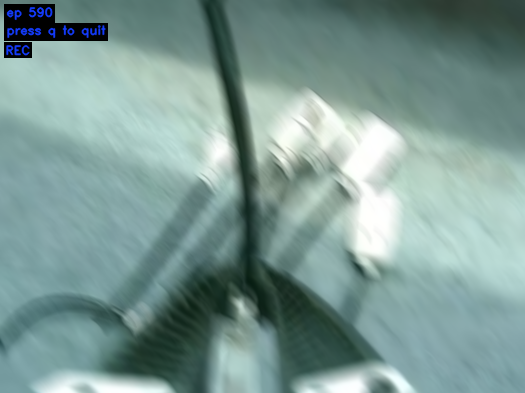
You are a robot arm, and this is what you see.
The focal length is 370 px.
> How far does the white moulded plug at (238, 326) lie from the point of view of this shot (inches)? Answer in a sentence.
Seen from the camera, the white moulded plug at (238, 326) lies at a depth of 4.6 inches.
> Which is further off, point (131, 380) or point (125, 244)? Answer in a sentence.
Of point (131, 380) and point (125, 244), the one with the larger depth is point (125, 244).
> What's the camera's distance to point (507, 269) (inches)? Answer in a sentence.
Relative to the camera, point (507, 269) sits at a depth of 10.8 inches.
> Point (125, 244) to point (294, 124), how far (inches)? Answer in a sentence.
The direct distance between point (125, 244) and point (294, 124) works out to 6.3 inches.
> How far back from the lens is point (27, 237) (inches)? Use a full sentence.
The distance between the camera and point (27, 237) comes out to 11.5 inches.
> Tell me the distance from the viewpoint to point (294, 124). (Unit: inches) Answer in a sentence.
From the viewpoint of this photo, point (294, 124) is 10.9 inches away.
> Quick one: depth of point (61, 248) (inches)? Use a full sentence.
The distance between the camera and point (61, 248) comes out to 11.4 inches.
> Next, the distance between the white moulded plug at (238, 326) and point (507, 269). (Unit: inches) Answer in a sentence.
The straight-line distance between the white moulded plug at (238, 326) and point (507, 269) is 9.6 inches.
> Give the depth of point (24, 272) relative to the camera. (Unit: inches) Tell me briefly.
Measured from the camera, point (24, 272) is 11.3 inches away.
